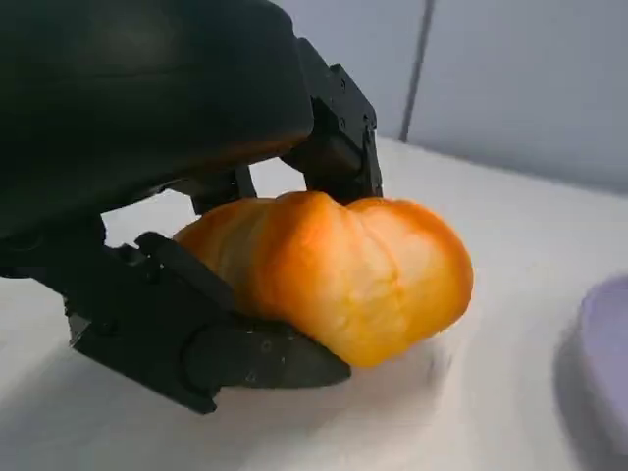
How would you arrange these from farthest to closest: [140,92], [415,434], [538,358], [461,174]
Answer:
[461,174]
[538,358]
[415,434]
[140,92]

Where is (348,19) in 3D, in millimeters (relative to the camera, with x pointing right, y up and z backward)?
(35, 260, -456)

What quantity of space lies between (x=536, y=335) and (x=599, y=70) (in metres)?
0.305

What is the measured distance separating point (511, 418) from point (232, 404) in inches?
4.53

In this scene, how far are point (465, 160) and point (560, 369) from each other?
0.335 metres

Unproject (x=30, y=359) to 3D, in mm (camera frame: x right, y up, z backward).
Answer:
(-120, -51, -159)

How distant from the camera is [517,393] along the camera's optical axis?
0.171 meters

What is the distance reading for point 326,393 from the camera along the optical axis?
0.162 metres

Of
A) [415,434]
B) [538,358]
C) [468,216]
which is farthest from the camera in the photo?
[468,216]

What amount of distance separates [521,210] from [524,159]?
10.4cm

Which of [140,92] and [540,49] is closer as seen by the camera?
[140,92]

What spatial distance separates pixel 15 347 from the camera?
0.163m

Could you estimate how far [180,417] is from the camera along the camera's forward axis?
0.482 ft

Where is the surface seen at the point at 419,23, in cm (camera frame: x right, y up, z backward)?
(11.0, 23.6, -42.1)

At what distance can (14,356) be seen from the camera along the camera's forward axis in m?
0.159

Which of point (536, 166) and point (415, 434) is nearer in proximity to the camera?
point (415, 434)

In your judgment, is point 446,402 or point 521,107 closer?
point 446,402

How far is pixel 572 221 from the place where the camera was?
34.9 centimetres

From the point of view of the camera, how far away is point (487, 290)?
24.2cm

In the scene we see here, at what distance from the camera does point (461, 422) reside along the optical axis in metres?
0.154

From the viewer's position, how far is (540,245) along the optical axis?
30.1 cm

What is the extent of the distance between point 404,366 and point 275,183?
0.231 m

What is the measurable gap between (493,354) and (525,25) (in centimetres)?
33.9
